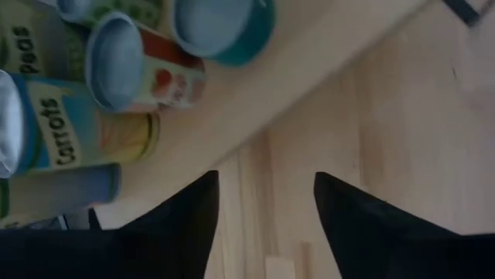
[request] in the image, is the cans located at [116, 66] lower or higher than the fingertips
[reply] higher
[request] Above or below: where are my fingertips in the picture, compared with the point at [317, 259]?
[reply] above
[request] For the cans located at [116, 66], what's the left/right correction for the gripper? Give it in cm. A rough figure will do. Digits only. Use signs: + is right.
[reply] -10
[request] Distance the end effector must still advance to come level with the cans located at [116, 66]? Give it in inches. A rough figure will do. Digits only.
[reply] 3
